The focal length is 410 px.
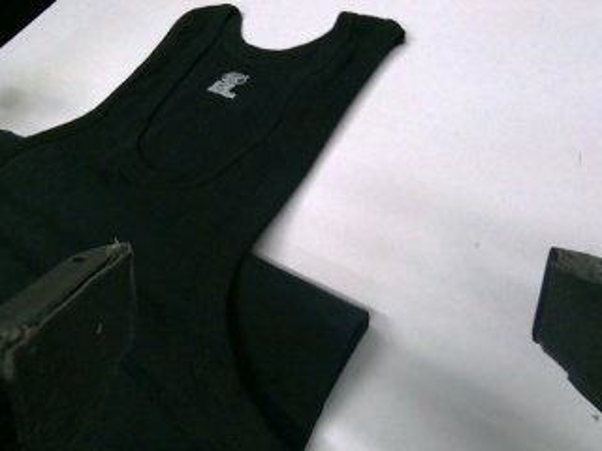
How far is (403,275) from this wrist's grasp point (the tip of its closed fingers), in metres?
0.074

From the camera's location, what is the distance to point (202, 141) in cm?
26.4

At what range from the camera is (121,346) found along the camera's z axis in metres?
0.082

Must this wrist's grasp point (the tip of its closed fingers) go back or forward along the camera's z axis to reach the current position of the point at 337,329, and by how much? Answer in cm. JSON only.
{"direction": "forward", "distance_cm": 5.2}

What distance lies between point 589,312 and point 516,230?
3.95 inches

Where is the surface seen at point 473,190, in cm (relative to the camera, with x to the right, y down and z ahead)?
(7.8, -1.6, 18.6)

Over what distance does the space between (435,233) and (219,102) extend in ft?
0.583

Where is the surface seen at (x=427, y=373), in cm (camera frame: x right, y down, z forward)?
(4.7, 5.4, 15.1)

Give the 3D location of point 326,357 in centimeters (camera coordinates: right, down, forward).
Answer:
(1.0, 5.2, 16.1)

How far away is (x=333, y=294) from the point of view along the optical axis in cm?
18.1

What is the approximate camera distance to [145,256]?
0.716 feet

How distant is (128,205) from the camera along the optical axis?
0.816 feet

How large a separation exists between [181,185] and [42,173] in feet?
0.443

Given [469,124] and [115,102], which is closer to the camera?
[469,124]

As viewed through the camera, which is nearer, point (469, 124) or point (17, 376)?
point (17, 376)

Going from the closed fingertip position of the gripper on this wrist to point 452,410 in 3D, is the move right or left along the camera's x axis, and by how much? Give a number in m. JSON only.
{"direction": "right", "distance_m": 0.046}

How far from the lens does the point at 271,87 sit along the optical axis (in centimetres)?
27.0

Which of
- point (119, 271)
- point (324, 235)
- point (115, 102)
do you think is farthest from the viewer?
point (115, 102)

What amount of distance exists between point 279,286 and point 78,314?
0.395ft

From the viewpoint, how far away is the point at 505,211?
0.175 meters

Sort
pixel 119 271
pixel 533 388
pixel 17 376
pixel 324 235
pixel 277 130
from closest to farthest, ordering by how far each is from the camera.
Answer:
pixel 17 376 → pixel 119 271 → pixel 533 388 → pixel 324 235 → pixel 277 130

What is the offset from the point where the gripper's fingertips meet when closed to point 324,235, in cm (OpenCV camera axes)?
(0.5, -0.2, 8.6)

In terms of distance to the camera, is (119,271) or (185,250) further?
(185,250)

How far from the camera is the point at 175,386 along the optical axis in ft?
0.567

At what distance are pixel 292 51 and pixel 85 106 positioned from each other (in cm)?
19.1

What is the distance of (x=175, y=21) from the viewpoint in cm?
38.1

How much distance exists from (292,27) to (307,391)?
26.3cm
